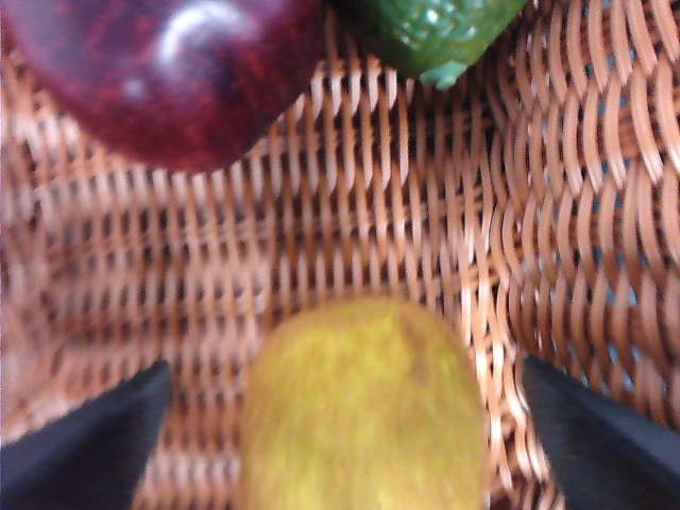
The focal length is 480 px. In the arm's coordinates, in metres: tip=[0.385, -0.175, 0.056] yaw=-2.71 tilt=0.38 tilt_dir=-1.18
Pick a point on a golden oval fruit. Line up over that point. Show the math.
Golden oval fruit: at (361, 408)
Where the gripper would land: (351, 371)
Gap right in the picture ≈ 0.002 m
Gap up in the picture ≈ -0.001 m
Picture right, in the arm's axes = (cos(yaw), sin(yaw)) = (cos(-2.71), sin(-2.71)) = (-0.908, -0.418)
Picture up, in the arm's axes = (-sin(yaw), cos(yaw)) = (0.418, -0.908)
Move = gap right * picture right + gap up * picture up = 0.002 * (-0.908, -0.418) + (-0.001) * (0.418, -0.908) = (-0.002, 0.000) m
New position = tip + move = (0.385, -0.175) + (-0.002, 0.000) = (0.383, -0.175) m
Length of the move = sqrt((-0.002)^2 + 0.000^2) = 0.002 m
Lined up already (within 0.02 m)? 0.002 < 0.02, so yes
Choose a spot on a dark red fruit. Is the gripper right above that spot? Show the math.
Dark red fruit: at (160, 75)
Where the gripper would land: (351, 371)
Gap right in the picture ≈ -0.035 m
Gap up in the picture ≈ 0.061 m
Picture right, in the arm's axes = (cos(yaw), sin(yaw)) = (cos(-2.71), sin(-2.71)) = (-0.908, -0.418)
Picture up, in the arm's axes = (-sin(yaw), cos(yaw)) = (0.418, -0.908)
Move = gap right * picture right + gap up * picture up = -0.035 * (-0.908, -0.418) + 0.061 * (0.418, -0.908) = (0.057, -0.041) m
New position = tip + move = (0.385, -0.175) + (0.057, -0.041) = (0.442, -0.216) m
Length of the move = sqrt(0.057^2 + (-0.041)^2) = 0.070 m
Lined up (within 0.02 m)? 0.070 >= 0.02, so no
